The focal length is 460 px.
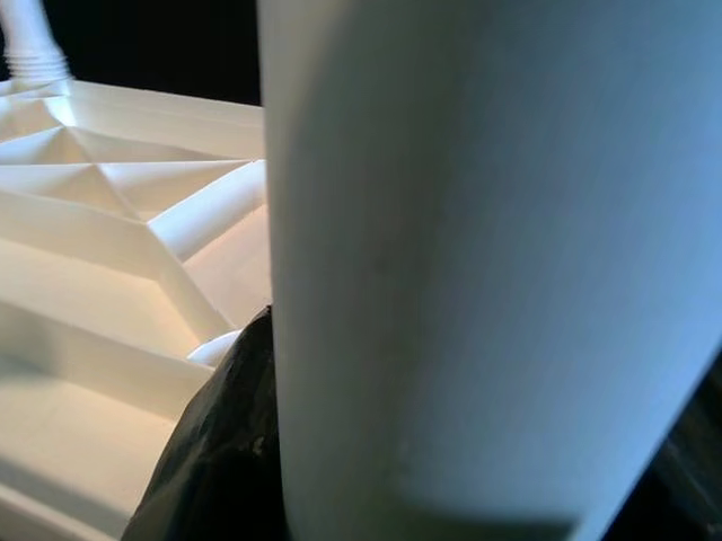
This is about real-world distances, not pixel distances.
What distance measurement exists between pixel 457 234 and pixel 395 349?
0.049 ft

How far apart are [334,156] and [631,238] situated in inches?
1.20

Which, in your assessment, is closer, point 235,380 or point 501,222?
point 501,222

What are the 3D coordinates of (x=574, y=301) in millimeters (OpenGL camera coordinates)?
(22, -3, -46)

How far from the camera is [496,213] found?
0.043m

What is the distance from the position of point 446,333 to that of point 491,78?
25 mm

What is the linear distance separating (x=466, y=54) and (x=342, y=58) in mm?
13

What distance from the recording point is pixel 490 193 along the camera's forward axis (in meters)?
0.043

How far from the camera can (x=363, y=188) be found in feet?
0.155

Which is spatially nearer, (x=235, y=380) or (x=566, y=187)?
(x=566, y=187)

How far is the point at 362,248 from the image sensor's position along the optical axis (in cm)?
4.9

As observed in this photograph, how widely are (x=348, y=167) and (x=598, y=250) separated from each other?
1.03 inches

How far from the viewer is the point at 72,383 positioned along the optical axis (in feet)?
0.530

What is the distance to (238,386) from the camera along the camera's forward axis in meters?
0.064

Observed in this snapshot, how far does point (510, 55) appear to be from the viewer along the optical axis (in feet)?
0.128

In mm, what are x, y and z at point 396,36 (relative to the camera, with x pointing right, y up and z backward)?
(3, 21, -42)

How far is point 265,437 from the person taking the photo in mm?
59

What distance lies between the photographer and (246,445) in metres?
0.058

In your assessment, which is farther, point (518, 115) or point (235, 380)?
point (235, 380)

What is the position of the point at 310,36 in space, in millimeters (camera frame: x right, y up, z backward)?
(-6, 26, -51)
